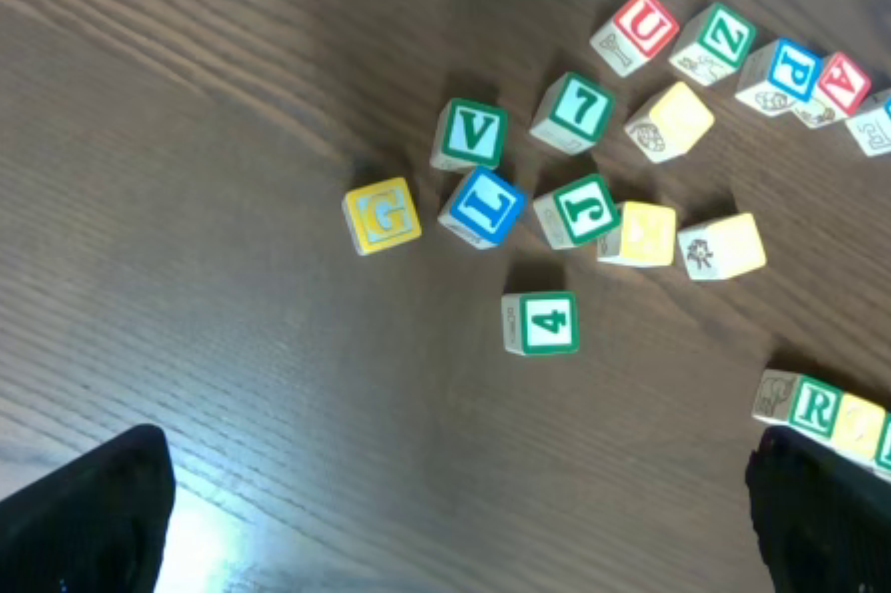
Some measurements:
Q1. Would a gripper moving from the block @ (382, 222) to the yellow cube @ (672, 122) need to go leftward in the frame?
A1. no

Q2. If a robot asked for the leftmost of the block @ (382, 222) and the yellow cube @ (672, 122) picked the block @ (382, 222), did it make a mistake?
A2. no

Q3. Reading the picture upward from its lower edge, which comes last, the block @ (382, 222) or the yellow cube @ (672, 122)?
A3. the yellow cube

